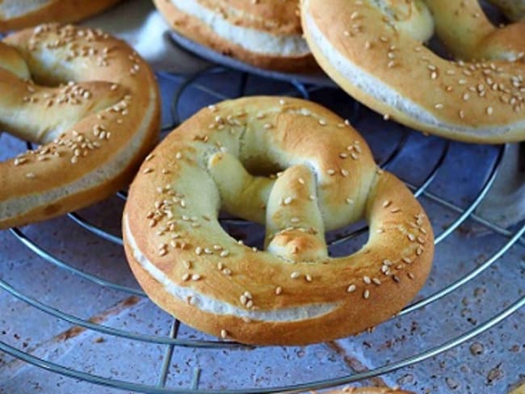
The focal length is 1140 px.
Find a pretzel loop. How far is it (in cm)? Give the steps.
Location: (295, 213)
Endpoints: (130, 194), (430, 259)
Apparent span = √((430 - 130)² + (259 - 194)²) = 307 px
Actual span ≈ 11.5 cm
Depth = focal length × actual span / apparent span = 1140 × 11.5 / 307 = 42.7 cm
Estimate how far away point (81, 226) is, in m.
0.49
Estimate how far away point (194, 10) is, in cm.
52.2
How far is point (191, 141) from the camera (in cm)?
45.5
